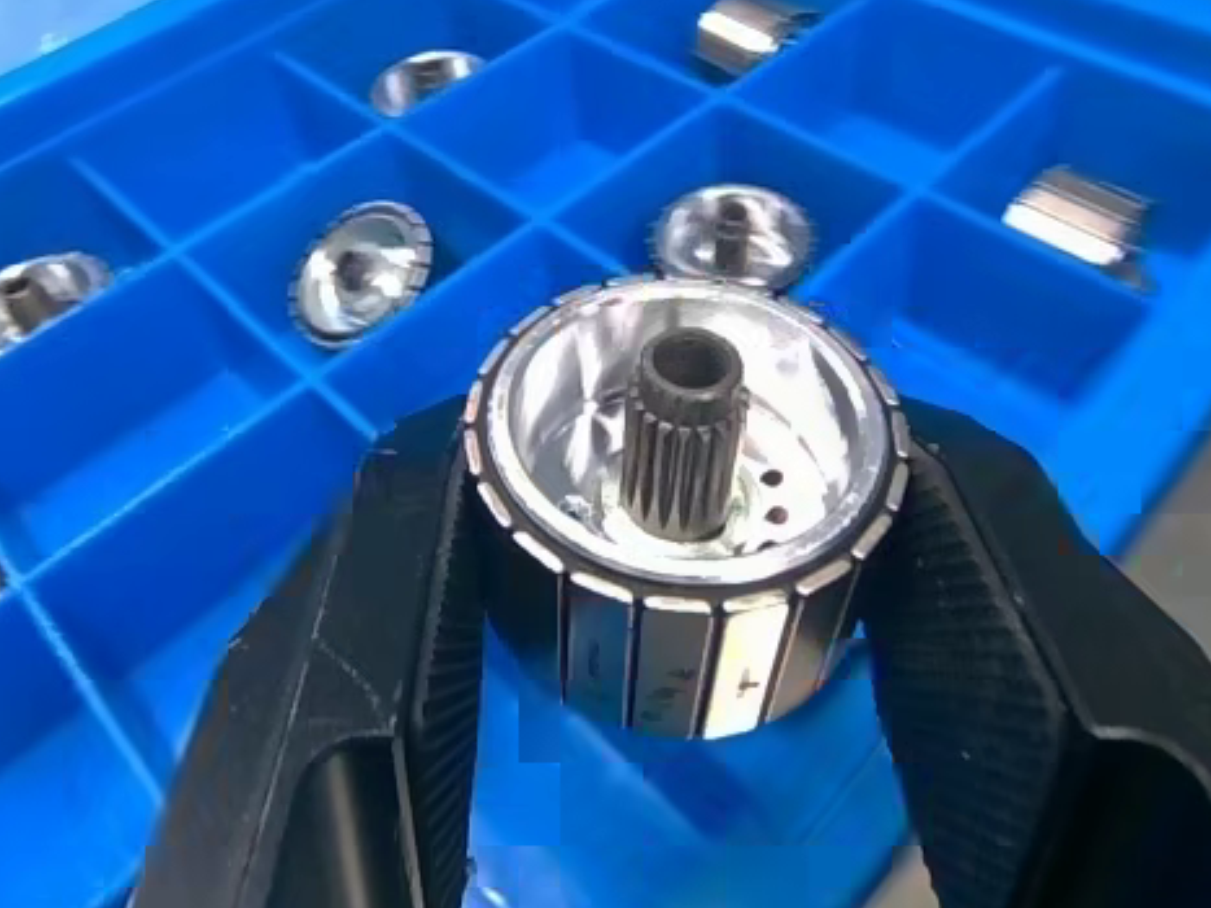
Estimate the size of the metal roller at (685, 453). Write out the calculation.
Real size ≈ 3.8 cm
Edge pixels: (685, 278), (685, 735)
Apparent size = 735 − 278 = 457 px
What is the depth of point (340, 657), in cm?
6.2
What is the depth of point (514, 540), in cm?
7.5
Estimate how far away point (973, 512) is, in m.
0.071
